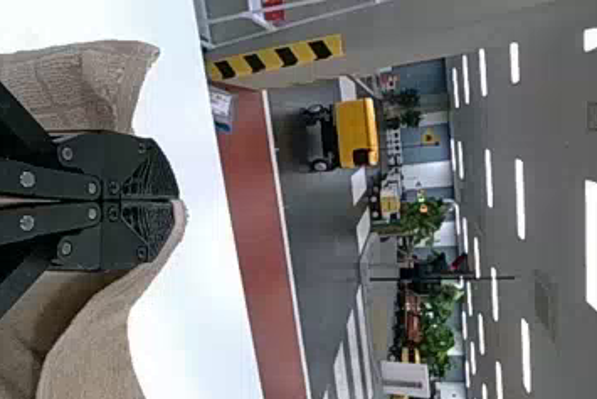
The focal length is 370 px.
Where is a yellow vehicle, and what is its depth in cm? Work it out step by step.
Location: (342, 145)
Opposite edges: (337, 103), (345, 167)
Span in the image = √((345 - 337)² + (167 - 103)²) = 64 px
True span ≈ 69.4 cm
Distance from the camera = focal length × true span / span in the image = 370 × 69.4 / 64 = 401.2 cm
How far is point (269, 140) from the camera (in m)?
3.032
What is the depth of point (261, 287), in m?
2.650
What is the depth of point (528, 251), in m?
5.479
